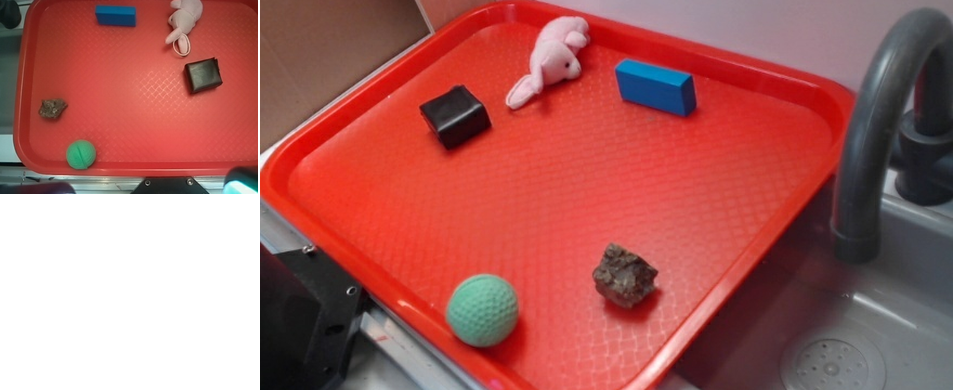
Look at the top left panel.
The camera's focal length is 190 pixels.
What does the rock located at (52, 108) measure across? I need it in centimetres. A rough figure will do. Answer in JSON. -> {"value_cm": 4}
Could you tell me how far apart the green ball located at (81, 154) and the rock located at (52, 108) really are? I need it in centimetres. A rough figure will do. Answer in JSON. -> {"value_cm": 9}
